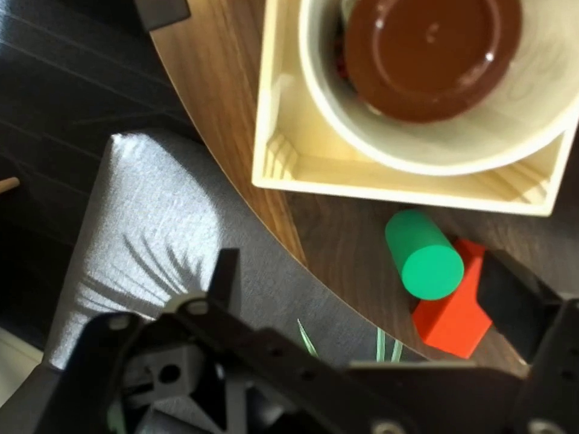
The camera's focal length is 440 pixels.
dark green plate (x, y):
Dark green plate not found.
